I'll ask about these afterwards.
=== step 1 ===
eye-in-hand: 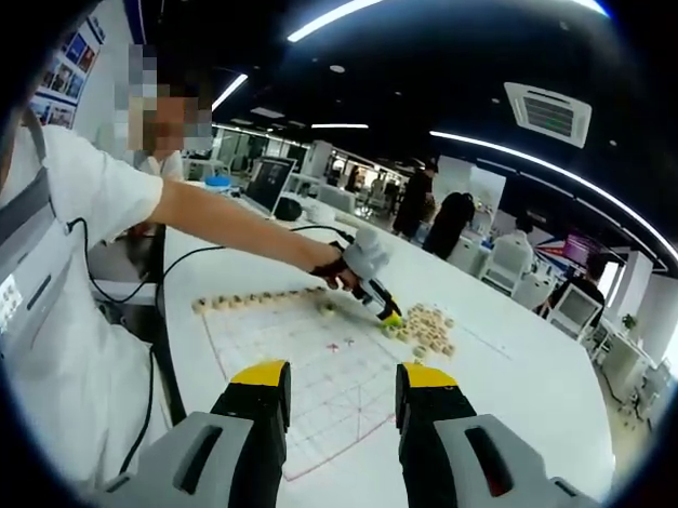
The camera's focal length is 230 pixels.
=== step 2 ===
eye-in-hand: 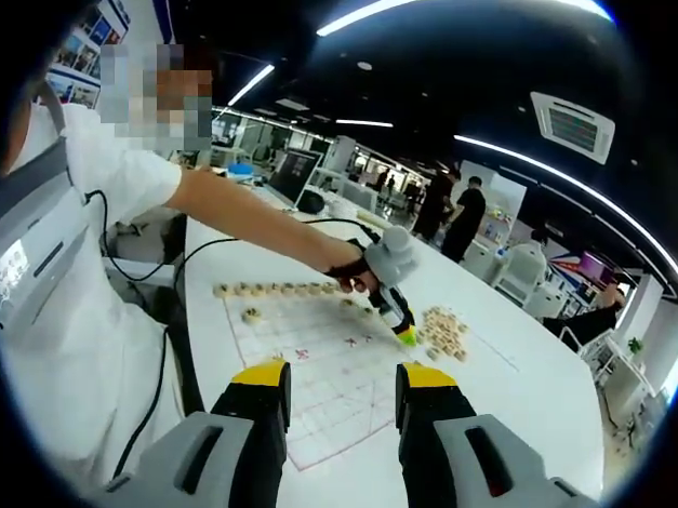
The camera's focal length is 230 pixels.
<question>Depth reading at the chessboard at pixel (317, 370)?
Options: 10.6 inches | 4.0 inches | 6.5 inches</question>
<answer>10.6 inches</answer>
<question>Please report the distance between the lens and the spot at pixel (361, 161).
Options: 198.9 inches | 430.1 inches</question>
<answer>198.9 inches</answer>
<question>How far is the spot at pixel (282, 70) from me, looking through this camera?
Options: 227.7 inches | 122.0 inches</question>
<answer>122.0 inches</answer>
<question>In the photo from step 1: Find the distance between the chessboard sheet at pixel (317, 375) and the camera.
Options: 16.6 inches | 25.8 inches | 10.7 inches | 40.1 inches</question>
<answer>10.7 inches</answer>
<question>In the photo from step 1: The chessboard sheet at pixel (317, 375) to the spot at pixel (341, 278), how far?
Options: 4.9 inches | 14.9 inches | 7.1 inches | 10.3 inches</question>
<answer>7.1 inches</answer>
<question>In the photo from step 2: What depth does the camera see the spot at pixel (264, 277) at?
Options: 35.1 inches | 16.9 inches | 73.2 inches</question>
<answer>16.9 inches</answer>
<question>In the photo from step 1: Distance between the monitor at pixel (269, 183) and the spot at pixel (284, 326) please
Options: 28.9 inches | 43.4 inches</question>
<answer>28.9 inches</answer>
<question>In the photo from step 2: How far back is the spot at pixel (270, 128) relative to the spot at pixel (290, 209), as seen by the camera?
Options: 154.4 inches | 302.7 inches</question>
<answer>154.4 inches</answer>
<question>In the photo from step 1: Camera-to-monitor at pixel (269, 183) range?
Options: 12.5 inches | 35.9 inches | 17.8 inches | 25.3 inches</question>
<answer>35.9 inches</answer>
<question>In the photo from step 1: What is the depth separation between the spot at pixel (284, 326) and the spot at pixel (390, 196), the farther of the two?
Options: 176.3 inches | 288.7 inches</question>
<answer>176.3 inches</answer>
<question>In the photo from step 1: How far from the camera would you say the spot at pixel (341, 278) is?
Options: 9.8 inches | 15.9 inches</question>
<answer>15.9 inches</answer>
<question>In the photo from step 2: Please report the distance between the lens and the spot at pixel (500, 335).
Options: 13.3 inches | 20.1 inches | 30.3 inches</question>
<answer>20.1 inches</answer>
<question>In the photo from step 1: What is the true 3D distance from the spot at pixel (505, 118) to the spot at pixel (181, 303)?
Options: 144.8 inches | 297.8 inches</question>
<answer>144.8 inches</answer>
